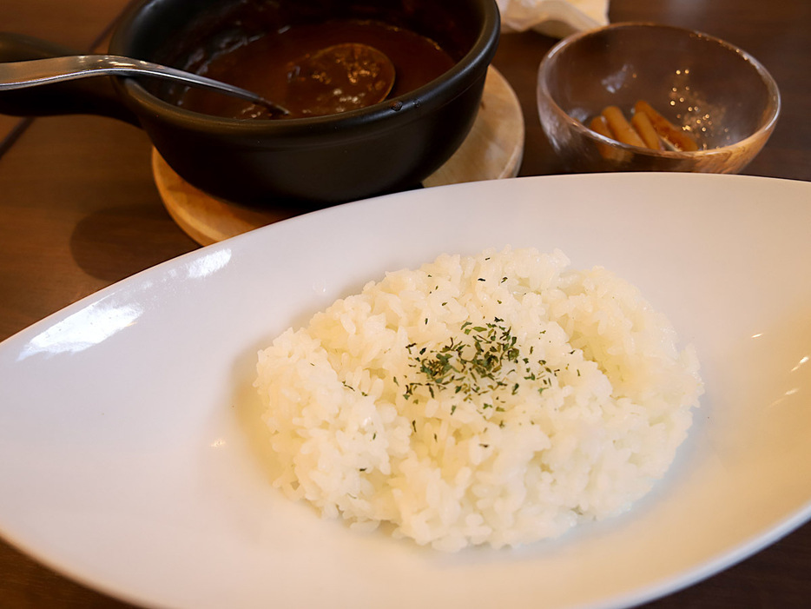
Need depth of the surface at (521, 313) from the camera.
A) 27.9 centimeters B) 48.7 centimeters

A

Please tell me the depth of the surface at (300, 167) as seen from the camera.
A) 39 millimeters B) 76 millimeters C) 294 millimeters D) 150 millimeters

C

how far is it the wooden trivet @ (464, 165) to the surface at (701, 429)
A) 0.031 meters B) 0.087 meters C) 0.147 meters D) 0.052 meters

C

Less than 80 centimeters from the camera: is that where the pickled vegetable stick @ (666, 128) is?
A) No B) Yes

B

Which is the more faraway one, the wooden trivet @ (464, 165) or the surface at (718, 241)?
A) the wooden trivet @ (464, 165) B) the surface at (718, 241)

A

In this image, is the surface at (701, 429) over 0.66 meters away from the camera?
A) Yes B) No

B

